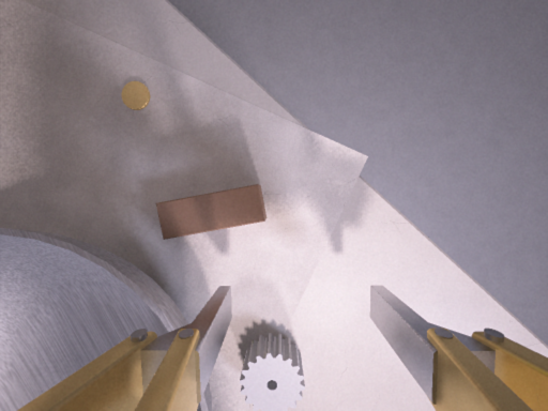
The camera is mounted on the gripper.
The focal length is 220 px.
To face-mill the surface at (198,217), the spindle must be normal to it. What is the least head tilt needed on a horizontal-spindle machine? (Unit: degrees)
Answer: 90
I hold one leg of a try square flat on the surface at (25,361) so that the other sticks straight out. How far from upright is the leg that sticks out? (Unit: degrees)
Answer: 7
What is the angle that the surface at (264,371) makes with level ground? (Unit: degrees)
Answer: 0
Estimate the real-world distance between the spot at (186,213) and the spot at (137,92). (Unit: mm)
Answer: 91
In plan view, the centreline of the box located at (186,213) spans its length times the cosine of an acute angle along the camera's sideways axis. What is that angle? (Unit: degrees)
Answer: 10
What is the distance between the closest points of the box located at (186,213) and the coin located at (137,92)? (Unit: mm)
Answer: 66
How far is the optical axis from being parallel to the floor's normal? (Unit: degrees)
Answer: 3
